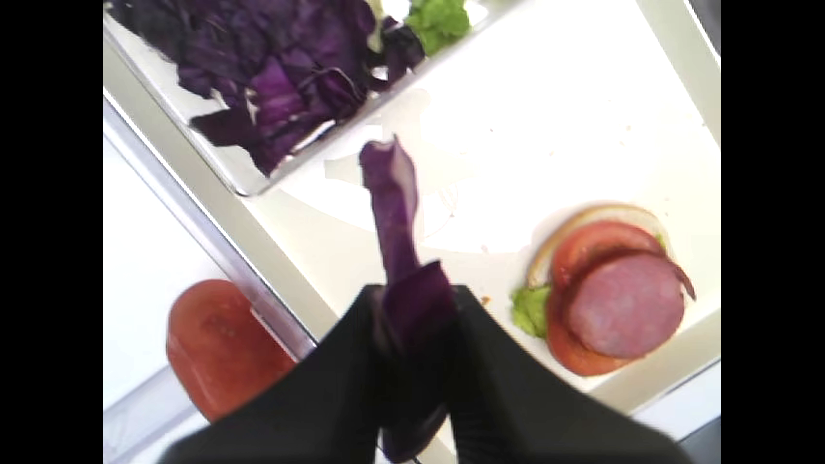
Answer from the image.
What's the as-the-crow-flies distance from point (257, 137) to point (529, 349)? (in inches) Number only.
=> 7.8
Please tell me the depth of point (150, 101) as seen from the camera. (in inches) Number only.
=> 9.7
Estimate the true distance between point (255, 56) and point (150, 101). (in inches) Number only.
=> 2.6
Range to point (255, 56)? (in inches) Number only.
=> 8.8
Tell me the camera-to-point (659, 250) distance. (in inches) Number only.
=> 9.9
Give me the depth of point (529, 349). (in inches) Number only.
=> 11.4
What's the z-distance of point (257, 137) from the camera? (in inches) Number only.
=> 9.1
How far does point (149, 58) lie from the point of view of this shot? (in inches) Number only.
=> 9.6
